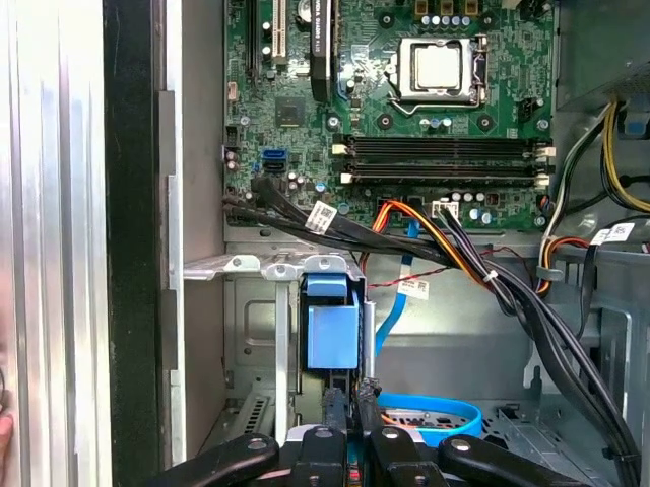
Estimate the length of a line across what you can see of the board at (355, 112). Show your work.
Physical span: about 24.1 cm
Edges: (228, 112), (550, 112)
Apparent span = 550 - 228 = 322 px
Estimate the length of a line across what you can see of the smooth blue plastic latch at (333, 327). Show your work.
Physical span: about 2.6 cm
Edges: (333, 305), (333, 368)
Apparent span = 368 - 305 = 63 px
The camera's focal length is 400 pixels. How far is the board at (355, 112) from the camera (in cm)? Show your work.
Distance from the camera = focal length * physical span / apparent span = 400 * 24.1 / 322 = 29.9 cm
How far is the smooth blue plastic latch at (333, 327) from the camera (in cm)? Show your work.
Distance from the camera = focal length * physical span / apparent span = 400 * 2.6 / 63 = 16.5 cm
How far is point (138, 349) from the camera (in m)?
0.151
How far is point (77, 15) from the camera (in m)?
0.316
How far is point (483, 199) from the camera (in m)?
0.298
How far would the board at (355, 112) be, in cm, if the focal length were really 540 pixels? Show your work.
Distance from the camera = focal length * physical span / apparent span = 540 * 24.1 / 322 = 40.4 cm
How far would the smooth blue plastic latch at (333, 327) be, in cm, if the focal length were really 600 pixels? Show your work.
Distance from the camera = focal length * physical span / apparent span = 600 * 2.6 / 63 = 24.8 cm
